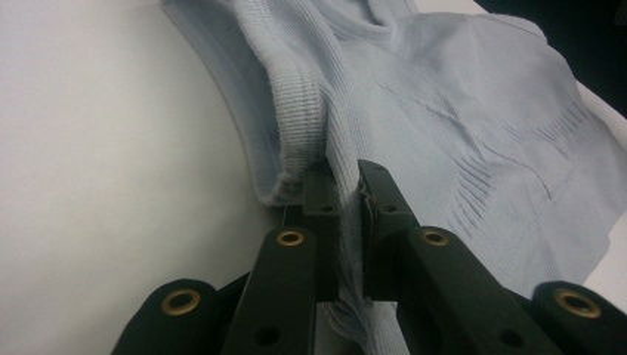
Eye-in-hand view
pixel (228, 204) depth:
14.3 cm
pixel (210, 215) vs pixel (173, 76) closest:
pixel (210, 215)
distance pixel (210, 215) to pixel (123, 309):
4.6 cm
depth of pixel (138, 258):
11.9 cm
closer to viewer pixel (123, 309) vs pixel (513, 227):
pixel (123, 309)
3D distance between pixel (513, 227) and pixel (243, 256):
15.1 cm
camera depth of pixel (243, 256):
13.2 cm
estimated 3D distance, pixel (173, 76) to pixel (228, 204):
8.4 cm
